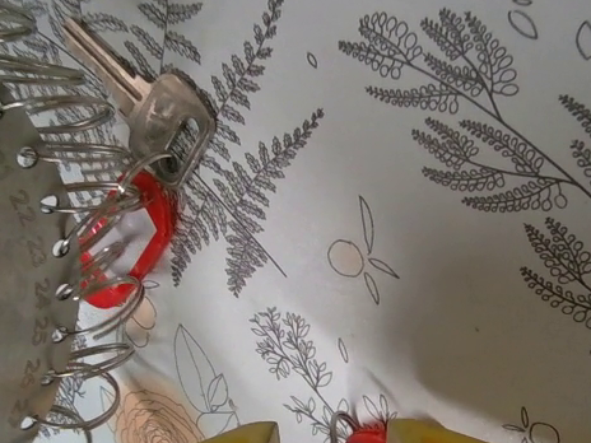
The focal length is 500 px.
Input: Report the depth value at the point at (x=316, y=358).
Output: It's 11.4 centimeters away.
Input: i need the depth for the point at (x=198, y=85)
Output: The depth is 11.7 centimeters.
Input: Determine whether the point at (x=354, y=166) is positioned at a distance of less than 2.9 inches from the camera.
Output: no
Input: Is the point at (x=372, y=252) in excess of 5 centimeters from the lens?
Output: yes
